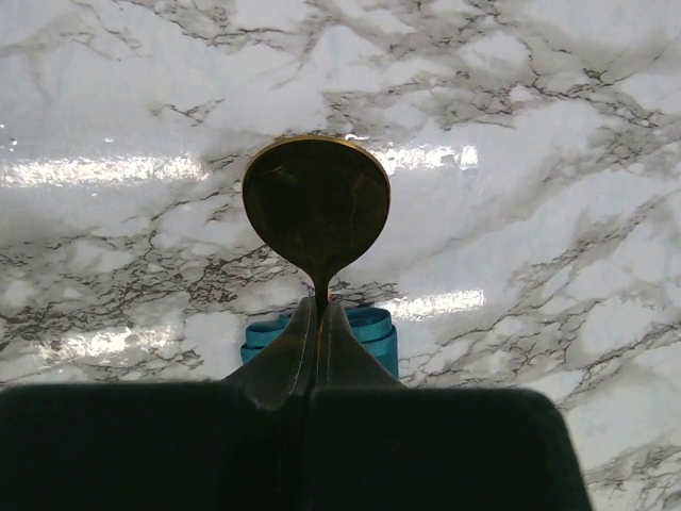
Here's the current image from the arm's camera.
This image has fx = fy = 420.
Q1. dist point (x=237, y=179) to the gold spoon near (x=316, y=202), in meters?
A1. 0.112m

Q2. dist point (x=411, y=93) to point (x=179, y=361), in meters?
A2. 0.195m

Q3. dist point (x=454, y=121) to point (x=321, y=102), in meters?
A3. 0.078m

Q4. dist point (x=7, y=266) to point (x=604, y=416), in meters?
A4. 0.404m

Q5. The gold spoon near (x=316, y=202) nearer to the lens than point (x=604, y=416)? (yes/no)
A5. yes

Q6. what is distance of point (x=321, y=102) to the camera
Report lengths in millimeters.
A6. 217mm

